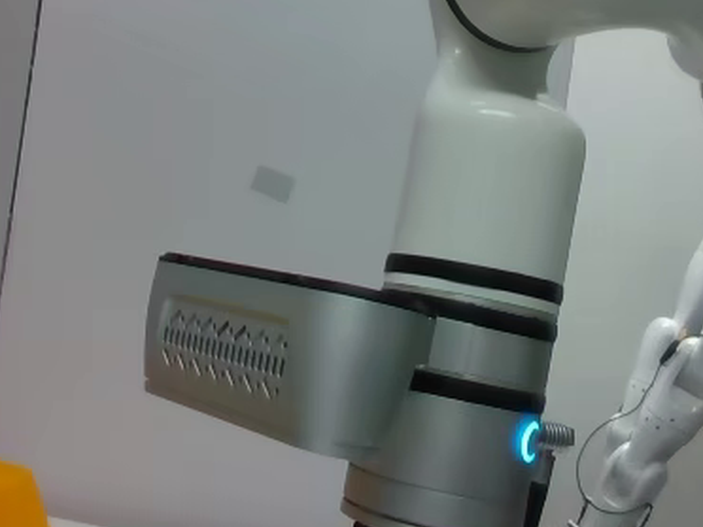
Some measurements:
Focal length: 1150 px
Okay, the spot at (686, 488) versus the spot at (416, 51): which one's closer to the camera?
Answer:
spot at (416, 51)
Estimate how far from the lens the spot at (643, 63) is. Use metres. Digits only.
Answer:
2.56
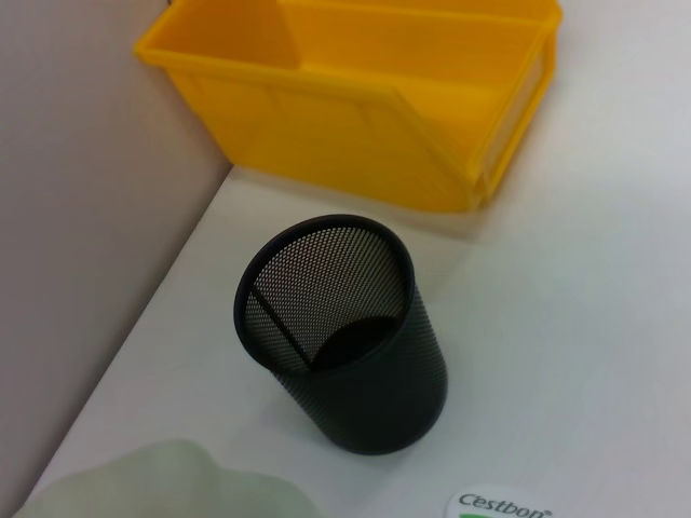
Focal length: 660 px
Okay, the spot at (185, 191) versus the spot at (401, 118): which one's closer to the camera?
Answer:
spot at (401, 118)
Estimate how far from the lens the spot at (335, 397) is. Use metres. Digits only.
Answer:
0.29
